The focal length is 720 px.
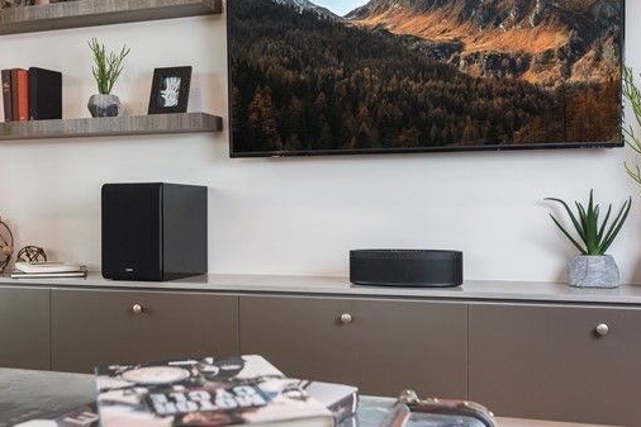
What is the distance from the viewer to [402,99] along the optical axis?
8.46 feet

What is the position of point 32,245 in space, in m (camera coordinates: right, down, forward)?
(-1.24, 0.14, 3.07)

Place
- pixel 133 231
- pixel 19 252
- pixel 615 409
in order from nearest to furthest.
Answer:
pixel 615 409
pixel 133 231
pixel 19 252

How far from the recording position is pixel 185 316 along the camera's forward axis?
8.11 feet

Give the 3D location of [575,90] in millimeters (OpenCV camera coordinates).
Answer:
(843, -406, 2416)

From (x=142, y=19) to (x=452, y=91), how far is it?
1292 mm

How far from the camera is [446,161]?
2605mm

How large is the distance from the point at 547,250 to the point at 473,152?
1.39ft

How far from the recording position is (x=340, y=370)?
2.33 metres

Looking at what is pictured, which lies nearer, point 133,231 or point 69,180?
point 133,231

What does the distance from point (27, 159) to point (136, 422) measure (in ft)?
8.90

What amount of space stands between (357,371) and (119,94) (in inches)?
59.8

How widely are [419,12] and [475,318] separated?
43.5 inches

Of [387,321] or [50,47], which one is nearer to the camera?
[387,321]

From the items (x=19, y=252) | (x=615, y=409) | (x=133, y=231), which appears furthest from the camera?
(x=19, y=252)

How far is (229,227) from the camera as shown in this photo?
283 cm

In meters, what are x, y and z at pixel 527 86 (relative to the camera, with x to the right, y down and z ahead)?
(0.70, -0.43, 2.46)

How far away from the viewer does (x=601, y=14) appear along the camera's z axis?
7.85 feet

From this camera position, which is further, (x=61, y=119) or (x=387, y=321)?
(x=61, y=119)

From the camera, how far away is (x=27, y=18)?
2877 mm

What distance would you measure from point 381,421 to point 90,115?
7.89 ft

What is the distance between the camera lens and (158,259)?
2.52 metres

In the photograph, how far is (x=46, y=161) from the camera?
3.05 metres
